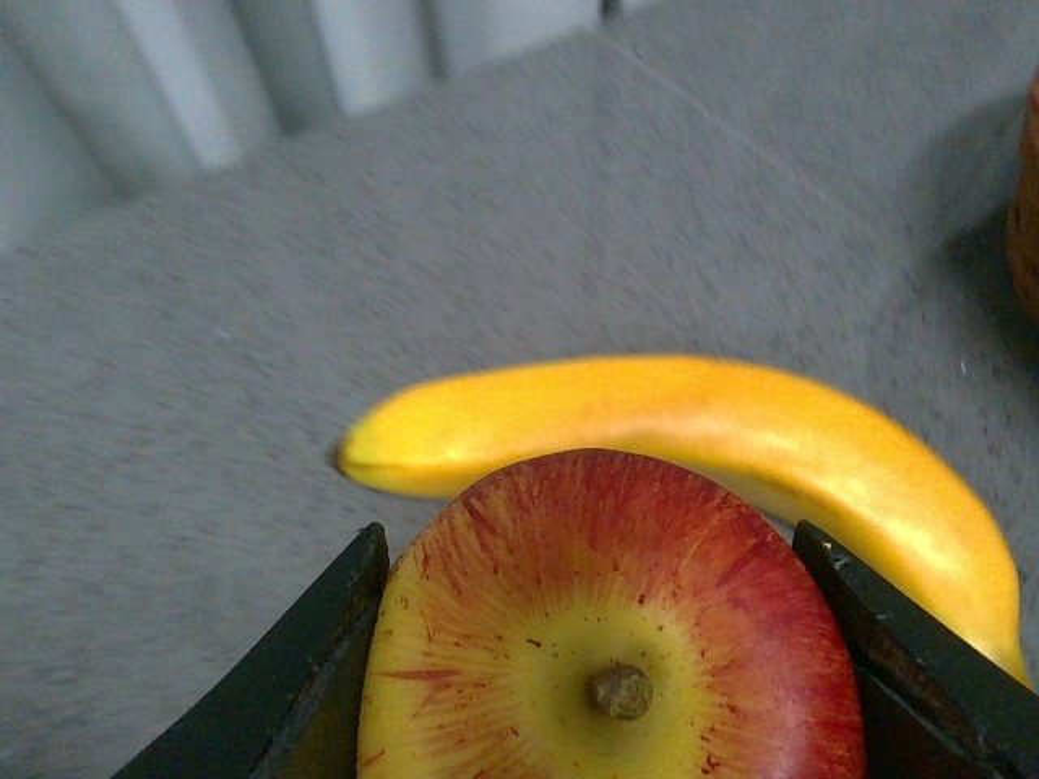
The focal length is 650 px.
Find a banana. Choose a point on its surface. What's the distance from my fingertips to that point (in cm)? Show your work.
Where the fingertips would meet: at (575, 535), depth ≈ 10.2 cm
Banana: at (806, 453), depth ≈ 17.3 cm
Ahead = object depth - fingertip depth = 17.3 - 10.2 = 7.1 cm
Right of the fingertips ≈ 6.8 cm
Down from the fingertips ≈ -0.7 cm
Straight-line distance = √(ahead² + right² + down²) = √(7.1² + 6.8² + (-0.7)²) = 9.9 cm
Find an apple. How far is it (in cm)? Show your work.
Position in the image: (596, 617)
Opposite edges: (380, 614), (830, 614)
Apparent size = 830 - 380 = 450 px
True size ≈ 5.5 cm
Depth = focal length × true size / apparent size = 650 × 5.5 / 450 = 7.9 cm
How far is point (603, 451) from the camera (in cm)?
8.8
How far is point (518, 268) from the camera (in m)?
0.261
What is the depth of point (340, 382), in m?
0.233
